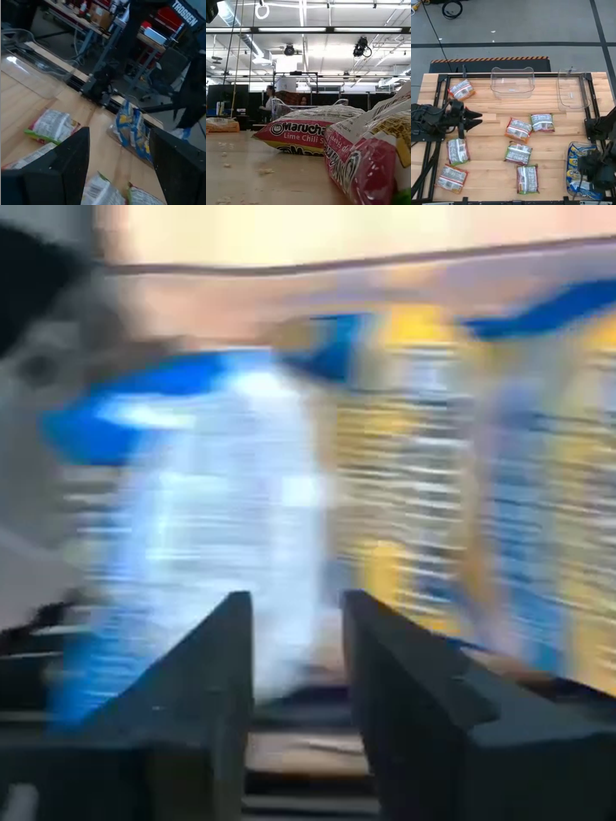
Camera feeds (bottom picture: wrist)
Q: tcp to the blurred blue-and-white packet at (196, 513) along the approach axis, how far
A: The blurred blue-and-white packet at (196, 513) is 5.7cm ahead.
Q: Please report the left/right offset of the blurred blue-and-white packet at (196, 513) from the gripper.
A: Something like 2.7cm left.
